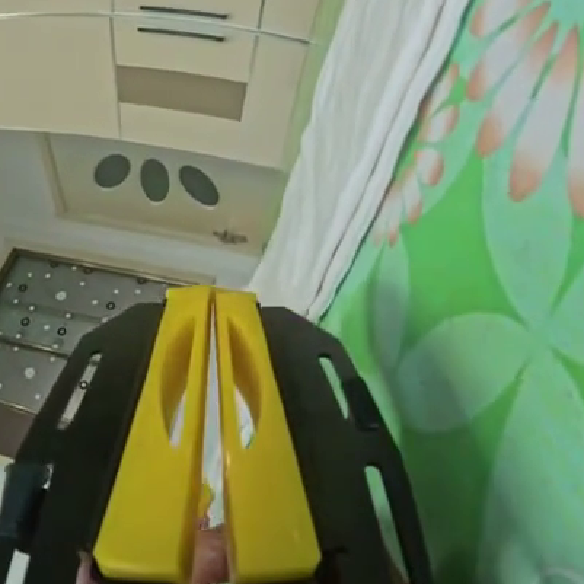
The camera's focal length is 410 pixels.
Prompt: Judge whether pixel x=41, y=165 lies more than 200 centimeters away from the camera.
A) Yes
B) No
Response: A

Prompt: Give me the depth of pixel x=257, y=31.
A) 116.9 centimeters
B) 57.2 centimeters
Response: A

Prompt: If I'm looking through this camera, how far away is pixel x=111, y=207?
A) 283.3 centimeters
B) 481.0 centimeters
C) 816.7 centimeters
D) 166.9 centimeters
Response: A

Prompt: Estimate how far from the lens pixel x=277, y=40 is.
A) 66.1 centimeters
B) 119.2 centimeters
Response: B

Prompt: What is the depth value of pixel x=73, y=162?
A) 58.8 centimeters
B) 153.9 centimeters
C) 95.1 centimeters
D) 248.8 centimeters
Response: D

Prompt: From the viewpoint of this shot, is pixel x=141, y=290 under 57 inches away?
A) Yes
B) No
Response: B

